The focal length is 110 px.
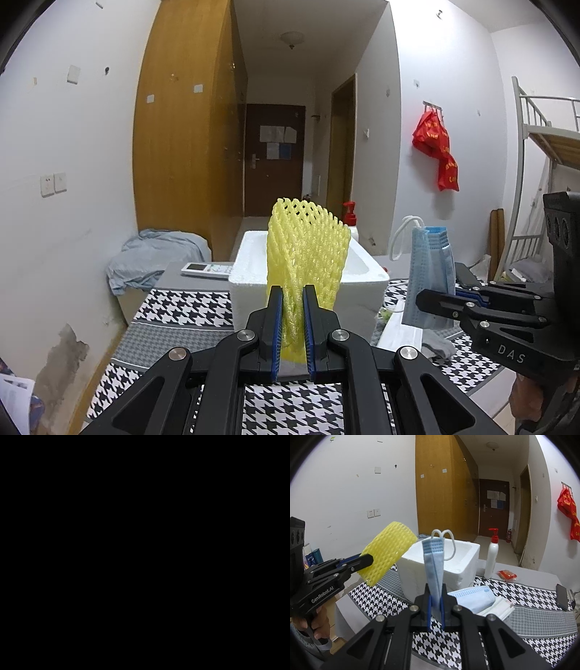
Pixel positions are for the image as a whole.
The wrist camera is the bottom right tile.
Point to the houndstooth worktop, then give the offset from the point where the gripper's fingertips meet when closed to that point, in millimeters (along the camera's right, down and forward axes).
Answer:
(525, 594), offset (339, 100, 167)

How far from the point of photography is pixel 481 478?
2.783 meters

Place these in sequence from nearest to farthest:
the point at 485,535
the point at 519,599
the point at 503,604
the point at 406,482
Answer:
the point at 503,604
the point at 519,599
the point at 406,482
the point at 485,535

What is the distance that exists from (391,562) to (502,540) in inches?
155.23

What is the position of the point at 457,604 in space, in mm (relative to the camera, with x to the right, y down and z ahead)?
(17, 38, 82)

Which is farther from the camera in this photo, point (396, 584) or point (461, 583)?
point (396, 584)

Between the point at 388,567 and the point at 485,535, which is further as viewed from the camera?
the point at 485,535

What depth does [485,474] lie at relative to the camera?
104.31 inches

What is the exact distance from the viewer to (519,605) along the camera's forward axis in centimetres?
26.3

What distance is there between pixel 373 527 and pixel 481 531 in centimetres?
352.2

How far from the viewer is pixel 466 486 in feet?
5.777

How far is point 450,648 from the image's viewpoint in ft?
0.618

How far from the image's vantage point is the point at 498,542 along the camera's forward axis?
3.074 m

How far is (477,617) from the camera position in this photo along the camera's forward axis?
0.070 meters

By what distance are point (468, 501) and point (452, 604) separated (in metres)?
2.333

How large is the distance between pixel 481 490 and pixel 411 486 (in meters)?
2.795

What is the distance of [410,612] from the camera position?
0.242 feet

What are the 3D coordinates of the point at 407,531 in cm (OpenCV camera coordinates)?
(-4.3, -4.3, 16.8)
